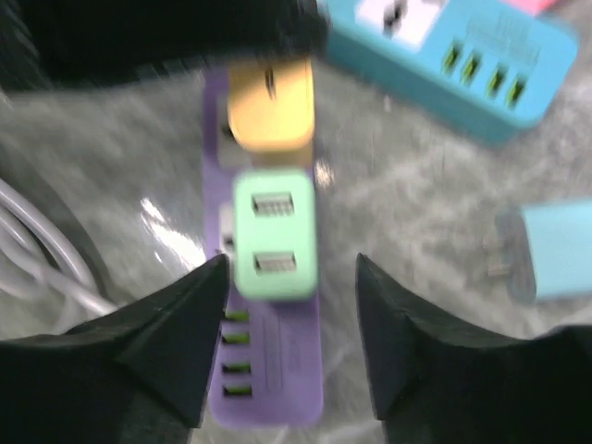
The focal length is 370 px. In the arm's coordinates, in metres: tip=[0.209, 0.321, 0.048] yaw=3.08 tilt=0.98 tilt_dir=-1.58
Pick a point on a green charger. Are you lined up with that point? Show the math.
Green charger: pixel (276, 256)
Where the gripper would land if lowered vertically: (289, 265)
Gap right in the picture ~ 0.001 m
Gap up in the picture ~ 0.004 m
Picture right, in the arm's axes = (cos(yaw), sin(yaw)) = (cos(3.08), sin(3.08)) = (-0.998, 0.062)
Picture up, in the arm's axes = (-sin(yaw), cos(yaw)) = (-0.062, -0.998)
Move = gap right * picture right + gap up * picture up = 0.001 * (-0.998, 0.062) + 0.004 * (-0.062, -0.998) = (-0.001, -0.004) m
Goal = tip + move = (0.209, 0.321) + (-0.001, -0.004) = (0.208, 0.317) m
Length of the move = sqrt((-0.001)**2 + (-0.004)**2) = 0.004 m
Lined up (within 0.02 m)? 0.004 < 0.02, so yes
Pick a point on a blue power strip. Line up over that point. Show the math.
Blue power strip: pixel (486, 65)
Where the gripper would land if lowered vertically: (289, 265)
Gap right in the picture ~ 0.086 m
Gap up in the picture ~ 0.088 m
Picture right, in the arm's axes = (cos(yaw), sin(yaw)) = (cos(3.08), sin(3.08)) = (-0.998, 0.062)
Picture up, in the arm's axes = (-sin(yaw), cos(yaw)) = (-0.062, -0.998)
Move = gap right * picture right + gap up * picture up = 0.086 * (-0.998, 0.062) + 0.088 * (-0.062, -0.998) = (-0.091, -0.082) m
Goal = tip + move = (0.209, 0.321) + (-0.091, -0.082) = (0.118, 0.239) m
Length of the move = sqrt((-0.091)**2 + (-0.082)**2) = 0.122 m
Lined up to begin with (within 0.02 m)? 0.122 >= 0.02, so no
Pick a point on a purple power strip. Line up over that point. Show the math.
Purple power strip: pixel (282, 353)
Where the gripper would land if lowered vertically: (289, 265)
Gap right in the picture ~ -0.004 m
Gap up in the picture ~ -0.036 m
Picture right, in the arm's axes = (cos(yaw), sin(yaw)) = (cos(3.08), sin(3.08)) = (-0.998, 0.062)
Picture up, in the arm's axes = (-sin(yaw), cos(yaw)) = (-0.062, -0.998)
Move = gap right * picture right + gap up * picture up = -0.004 * (-0.998, 0.062) + (-0.036) * (-0.062, -0.998) = (0.006, 0.036) m
Goal = tip + move = (0.209, 0.321) + (0.006, 0.036) = (0.215, 0.357) m
Length of the move = sqrt(0.006**2 + 0.036**2) = 0.036 m
Lined up to begin with (within 0.02 m)? 0.036 >= 0.02, so no
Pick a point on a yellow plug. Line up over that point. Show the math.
Yellow plug: pixel (270, 96)
Where the gripper would land if lowered vertically: (289, 265)
Gap right in the picture ~ -0.001 m
Gap up in the picture ~ 0.055 m
Picture right, in the arm's axes = (cos(yaw), sin(yaw)) = (cos(3.08), sin(3.08)) = (-0.998, 0.062)
Picture up, in the arm's axes = (-sin(yaw), cos(yaw)) = (-0.062, -0.998)
Move = gap right * picture right + gap up * picture up = -0.001 * (-0.998, 0.062) + 0.055 * (-0.062, -0.998) = (-0.002, -0.055) m
Goal = tip + move = (0.209, 0.321) + (-0.002, -0.055) = (0.207, 0.266) m
Length of the move = sqrt((-0.002)**2 + (-0.055)**2) = 0.055 m
Lined up to begin with (within 0.02 m)? 0.055 >= 0.02, so no
